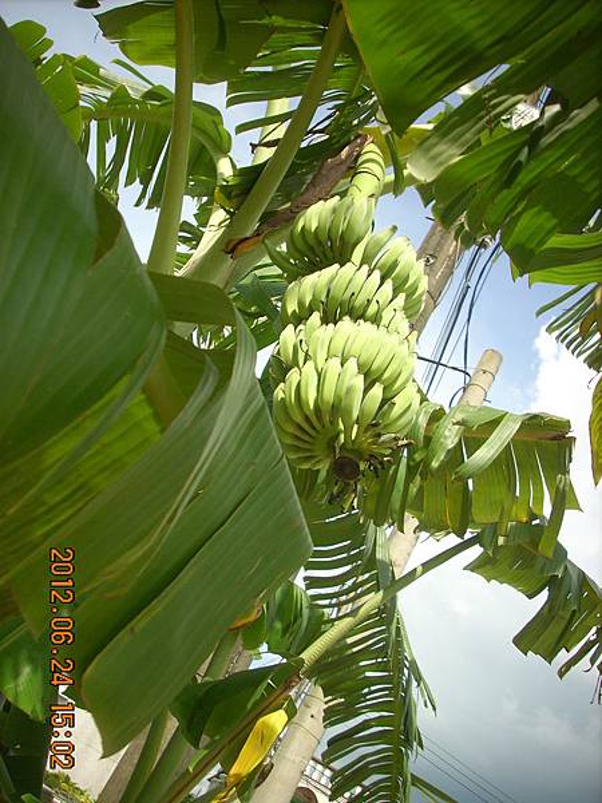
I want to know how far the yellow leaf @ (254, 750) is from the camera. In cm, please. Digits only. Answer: 252.9
